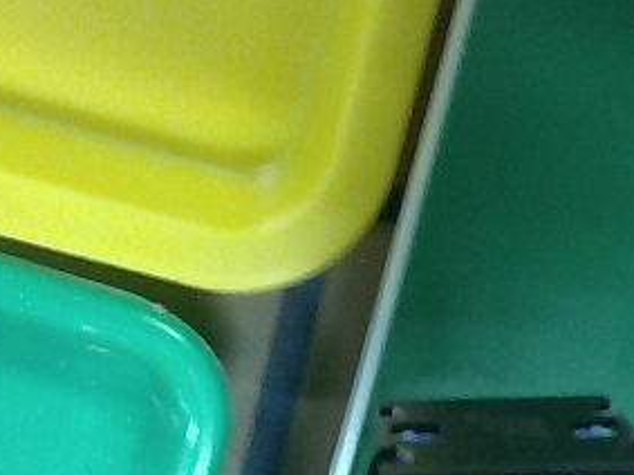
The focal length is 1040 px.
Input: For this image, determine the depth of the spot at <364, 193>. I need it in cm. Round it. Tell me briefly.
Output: The spot at <364, 193> sits 24cm from the camera.
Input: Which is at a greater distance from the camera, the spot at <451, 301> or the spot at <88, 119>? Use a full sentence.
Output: Measured from the camera, the farther of the spot at <451, 301> and the spot at <88, 119> is the spot at <88, 119>.
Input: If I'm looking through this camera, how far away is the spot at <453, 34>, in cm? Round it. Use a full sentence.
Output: The distance from the camera to the spot at <453, 34> is 19cm.
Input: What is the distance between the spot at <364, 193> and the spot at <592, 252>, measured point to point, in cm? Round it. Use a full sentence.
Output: As the crow flies, the spot at <364, 193> to the spot at <592, 252> is 6cm.
